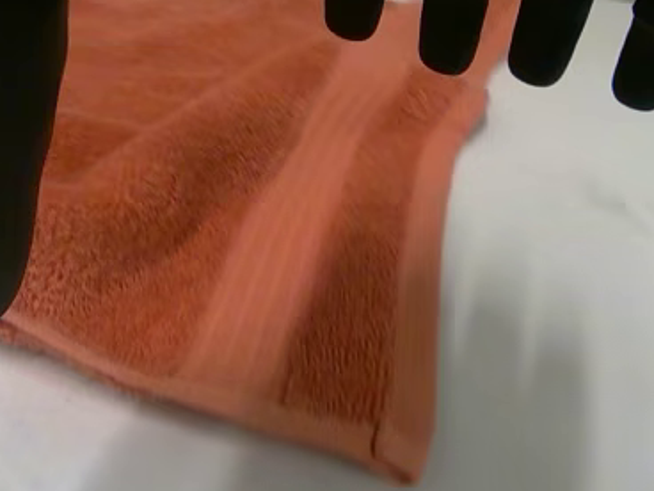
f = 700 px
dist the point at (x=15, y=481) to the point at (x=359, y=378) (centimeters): 9.7
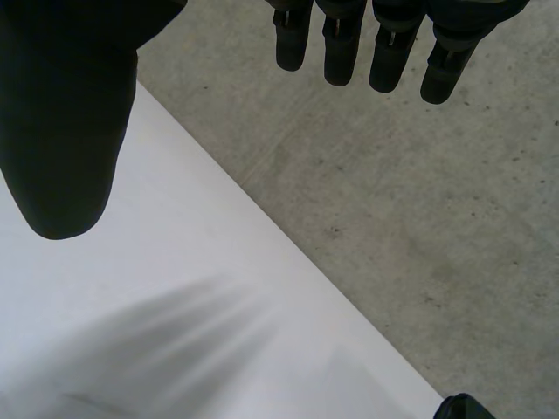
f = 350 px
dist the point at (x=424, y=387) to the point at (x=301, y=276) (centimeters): 27.9
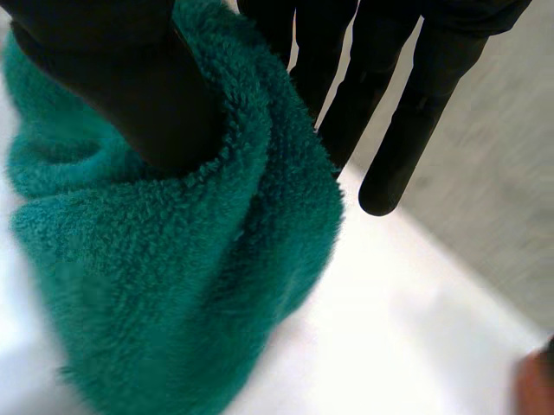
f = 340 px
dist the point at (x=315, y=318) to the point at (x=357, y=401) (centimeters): 6.8
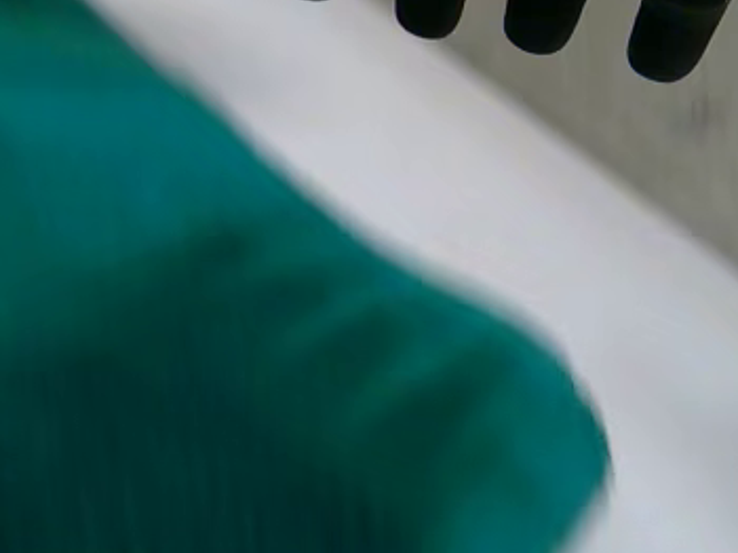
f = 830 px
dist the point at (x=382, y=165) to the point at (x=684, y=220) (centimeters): 33.6
